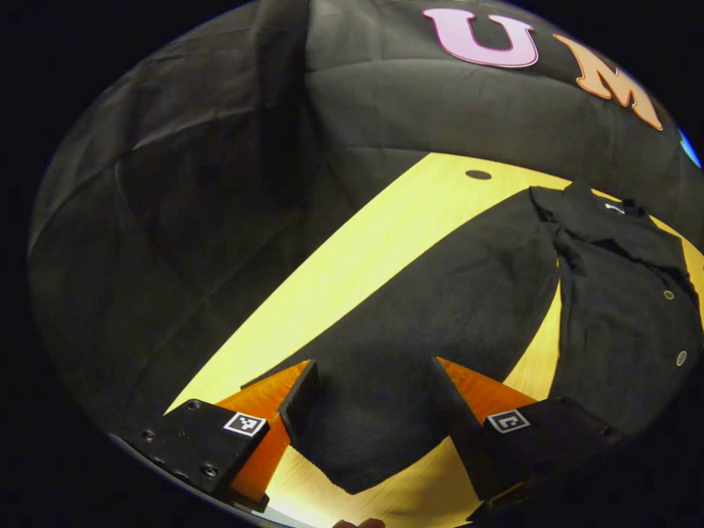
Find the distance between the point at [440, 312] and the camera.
Approximately 16.9 cm.
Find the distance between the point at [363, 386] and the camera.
Approximately 13.3 cm.
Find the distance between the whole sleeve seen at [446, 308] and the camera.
Approximately 17.1 cm.
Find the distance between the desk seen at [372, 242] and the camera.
Approximately 25.2 cm.
